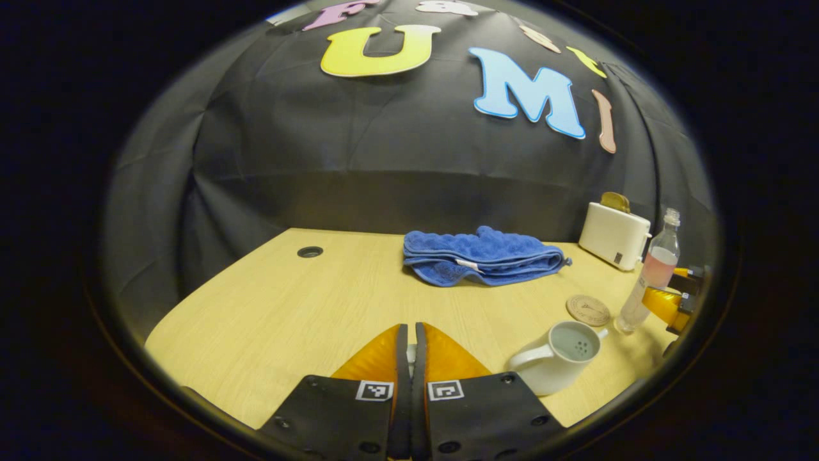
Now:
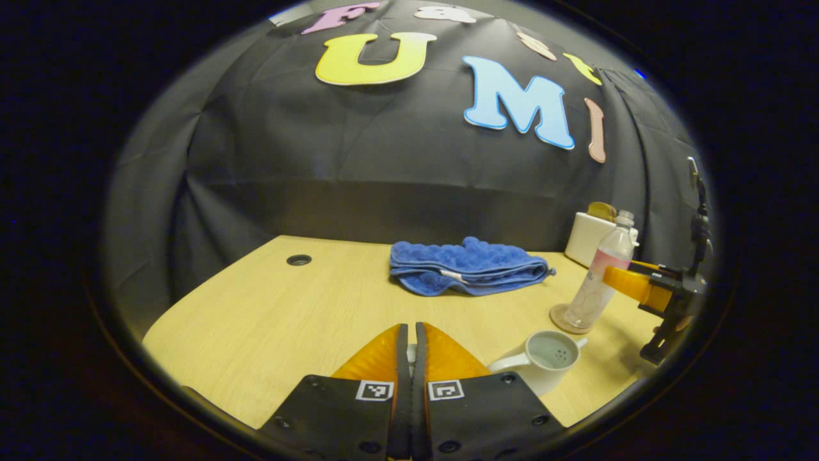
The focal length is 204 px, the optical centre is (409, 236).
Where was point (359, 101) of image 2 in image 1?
[366, 92]
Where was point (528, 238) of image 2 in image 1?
[542, 227]
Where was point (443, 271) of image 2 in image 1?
[458, 260]
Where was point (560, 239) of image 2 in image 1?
[574, 229]
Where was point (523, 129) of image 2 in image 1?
[534, 118]
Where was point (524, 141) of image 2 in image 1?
[535, 130]
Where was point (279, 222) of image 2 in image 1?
[290, 214]
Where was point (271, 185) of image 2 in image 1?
[280, 178]
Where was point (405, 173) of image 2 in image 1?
[417, 162]
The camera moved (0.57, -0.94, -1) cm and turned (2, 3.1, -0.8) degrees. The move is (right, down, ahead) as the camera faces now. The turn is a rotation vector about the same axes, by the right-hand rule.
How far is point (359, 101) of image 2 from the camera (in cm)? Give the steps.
In image 1: (366, 92)
Lens distortion: too large to triangulate
Depth by eye ≈ 41.3 cm
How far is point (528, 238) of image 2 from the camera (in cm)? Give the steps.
In image 1: (542, 227)
Lens distortion: too large to triangulate
Depth by eye ≈ 54.7 cm
